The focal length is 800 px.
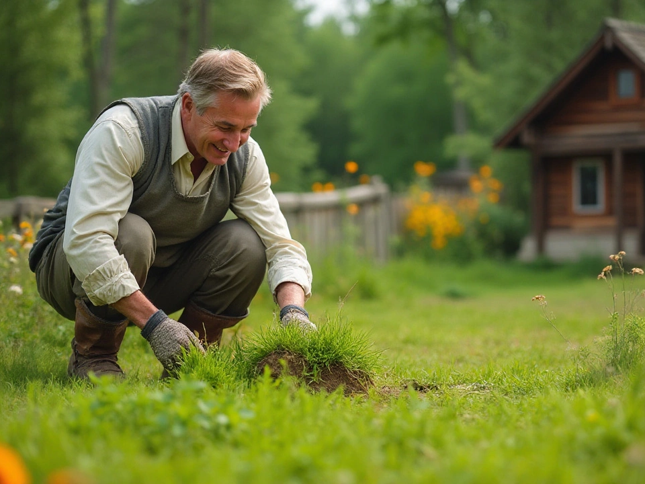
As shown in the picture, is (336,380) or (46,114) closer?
(336,380)

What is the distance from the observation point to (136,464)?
191 centimetres

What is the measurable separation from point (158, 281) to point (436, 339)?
235 cm

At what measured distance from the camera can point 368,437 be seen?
2354mm

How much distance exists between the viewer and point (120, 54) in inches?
1102

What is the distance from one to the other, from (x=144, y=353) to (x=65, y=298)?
2.57 feet

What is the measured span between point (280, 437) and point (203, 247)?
1.83 meters

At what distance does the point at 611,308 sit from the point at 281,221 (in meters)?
4.80

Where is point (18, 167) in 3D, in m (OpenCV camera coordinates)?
(-6.92, -1.69, 18.50)

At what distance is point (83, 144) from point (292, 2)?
3046cm

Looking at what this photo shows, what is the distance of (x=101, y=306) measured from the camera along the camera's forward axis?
3.70m

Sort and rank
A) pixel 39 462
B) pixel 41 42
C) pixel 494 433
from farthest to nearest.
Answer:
pixel 41 42, pixel 494 433, pixel 39 462

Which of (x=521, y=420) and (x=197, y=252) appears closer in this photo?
(x=521, y=420)

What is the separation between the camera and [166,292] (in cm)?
404

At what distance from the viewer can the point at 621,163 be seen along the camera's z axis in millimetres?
15023

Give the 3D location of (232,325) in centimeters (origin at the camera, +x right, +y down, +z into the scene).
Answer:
(-46, 42, 406)

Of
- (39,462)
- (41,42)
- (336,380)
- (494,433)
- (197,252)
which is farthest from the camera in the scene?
(41,42)

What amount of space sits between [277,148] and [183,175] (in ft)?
81.6

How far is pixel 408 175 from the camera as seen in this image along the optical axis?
1582 inches

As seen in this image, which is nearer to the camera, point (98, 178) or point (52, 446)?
point (52, 446)

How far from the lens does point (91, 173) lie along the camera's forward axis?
136 inches

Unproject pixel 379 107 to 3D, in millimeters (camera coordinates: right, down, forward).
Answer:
(2907, -6775, 40158)

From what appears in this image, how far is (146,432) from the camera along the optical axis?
2248 millimetres
